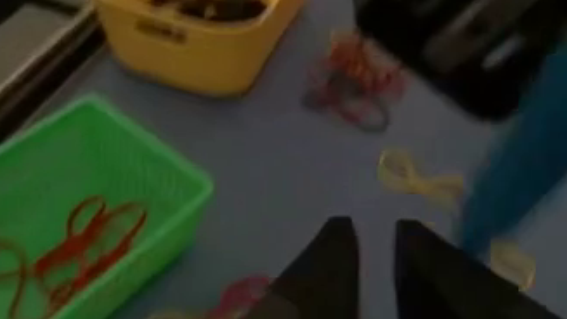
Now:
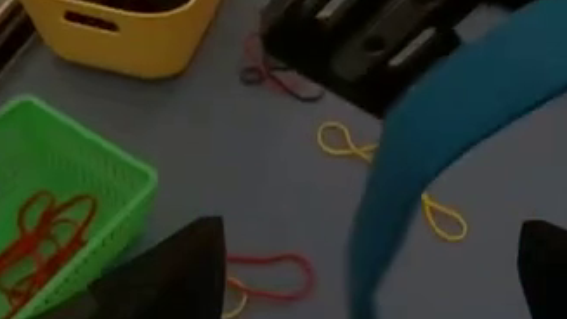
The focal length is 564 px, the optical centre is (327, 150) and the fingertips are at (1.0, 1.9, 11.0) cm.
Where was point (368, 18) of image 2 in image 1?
[468, 5]
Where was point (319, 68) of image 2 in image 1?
[411, 59]
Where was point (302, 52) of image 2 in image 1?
[393, 40]
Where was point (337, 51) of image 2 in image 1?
[430, 41]
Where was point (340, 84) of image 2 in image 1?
[434, 75]
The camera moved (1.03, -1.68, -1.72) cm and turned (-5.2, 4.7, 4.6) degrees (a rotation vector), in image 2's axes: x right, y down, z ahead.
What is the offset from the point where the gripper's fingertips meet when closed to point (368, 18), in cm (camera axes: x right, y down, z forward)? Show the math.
Match in image 1: (468, 5)
Lens distortion: small
With the camera's turn undone = (468, 5) rotated by (5.2, -4.7, -4.6) degrees = (409, -57)
Shift in y = -57 − 18 = -75 px
Pixels from centre = -57 − 150 = -207 px
Depth = (focal length × move down − pixels from centre × move ahead) ÷ shift = (564 × (-1.68) − (-207) × (-1.72)) ÷ (-75) = (-947.52 − 356.04) ÷ (-75) = -1303.56 ÷ (-75) = 17.4 cm
Right of the camera = (x − centre x) × depth ÷ focal length = (368 − 327) × 17.4 ÷ 564 = 1.3 cm
Down from the camera = (y − centre y) × depth ÷ focal length = (18 − 150) × 17.4 ÷ 564 = -4.1 cm
From the fingertips = (right, down, depth) − fingertips = (1.3, -4.1, 17.4) − (1.0, 1.9, 11.0) = (0.3, -6.0, 6.4) cm
If I closed now, would that point be between the fingertips? no
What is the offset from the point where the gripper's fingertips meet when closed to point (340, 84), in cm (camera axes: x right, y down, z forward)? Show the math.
Match in image 1: (434, 75)
Lens distortion: small
With the camera's turn undone = (434, 75) rotated by (5.2, -4.7, -4.6) degrees = (380, 17)
Shift in y = 17 − 84 = -67 px
Pixels from centre = 17 − 150 = -133 px
Depth = (focal length × move down − pixels from centre × move ahead) ÷ shift = (564 × (-1.68) − (-133) × (-1.72)) ÷ (-67) = (-947.52 − 228.76) ÷ (-67) = -1176.28 ÷ (-67) = 17.6 cm
Right of the camera = (x − centre x) × depth ÷ focal length = (340 − 327) × 17.6 ÷ 564 = 0.4 cm
Down from the camera = (y − centre y) × depth ÷ focal length = (84 − 150) × 17.6 ÷ 564 = -2.1 cm
From the fingertips = (right, down, depth) − fingertips = (0.4, -2.1, 17.6) − (1.0, 1.9, 11.0) = (-0.6, -4.0, 6.6) cm
If I closed now, would that point be between the fingertips? no
